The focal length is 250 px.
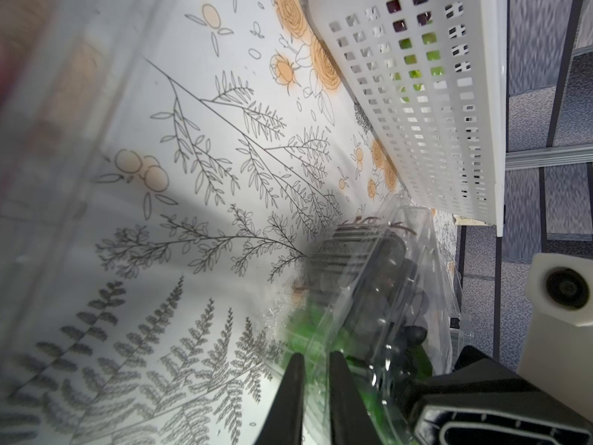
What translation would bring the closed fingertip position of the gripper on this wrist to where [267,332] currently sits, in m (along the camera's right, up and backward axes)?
(-0.023, -0.010, -0.053)

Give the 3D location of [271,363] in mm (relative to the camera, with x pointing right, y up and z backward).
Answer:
(-14, -79, -151)

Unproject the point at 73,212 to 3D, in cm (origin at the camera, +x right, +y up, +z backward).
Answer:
(-7.1, 0.3, -8.6)

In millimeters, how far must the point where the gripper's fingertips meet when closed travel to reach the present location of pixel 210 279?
59

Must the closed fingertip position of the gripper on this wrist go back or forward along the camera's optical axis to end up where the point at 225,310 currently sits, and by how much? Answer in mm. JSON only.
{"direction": "forward", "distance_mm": 32}

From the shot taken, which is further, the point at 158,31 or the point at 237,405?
the point at 237,405

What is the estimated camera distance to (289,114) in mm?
160

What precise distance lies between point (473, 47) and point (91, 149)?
169 mm

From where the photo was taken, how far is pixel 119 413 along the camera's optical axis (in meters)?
0.096

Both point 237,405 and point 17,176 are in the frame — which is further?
point 237,405

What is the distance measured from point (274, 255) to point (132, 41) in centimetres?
11.0

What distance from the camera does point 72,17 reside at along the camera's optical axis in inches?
3.33

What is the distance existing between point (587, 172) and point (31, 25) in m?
0.960

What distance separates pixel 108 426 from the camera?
9.3 cm

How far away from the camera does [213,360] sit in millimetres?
123

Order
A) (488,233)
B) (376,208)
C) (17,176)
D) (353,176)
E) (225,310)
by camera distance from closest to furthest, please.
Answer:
(17,176)
(225,310)
(353,176)
(376,208)
(488,233)

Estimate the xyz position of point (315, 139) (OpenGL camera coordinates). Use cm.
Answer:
(1.4, 5.7, -18.0)

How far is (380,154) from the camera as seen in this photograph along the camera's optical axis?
26.7 cm

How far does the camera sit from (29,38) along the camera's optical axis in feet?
0.256

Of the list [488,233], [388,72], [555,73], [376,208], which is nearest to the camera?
[388,72]

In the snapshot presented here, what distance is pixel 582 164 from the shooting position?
0.593 m

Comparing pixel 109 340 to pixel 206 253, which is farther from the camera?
pixel 206 253

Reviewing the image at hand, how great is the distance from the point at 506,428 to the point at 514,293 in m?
0.650

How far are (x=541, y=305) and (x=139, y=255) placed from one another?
20.3cm

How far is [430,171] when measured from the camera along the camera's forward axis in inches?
9.76

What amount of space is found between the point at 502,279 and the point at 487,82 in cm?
68.7

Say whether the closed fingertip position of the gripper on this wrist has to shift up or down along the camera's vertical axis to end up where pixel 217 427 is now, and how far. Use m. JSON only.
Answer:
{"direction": "down", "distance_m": 0.043}
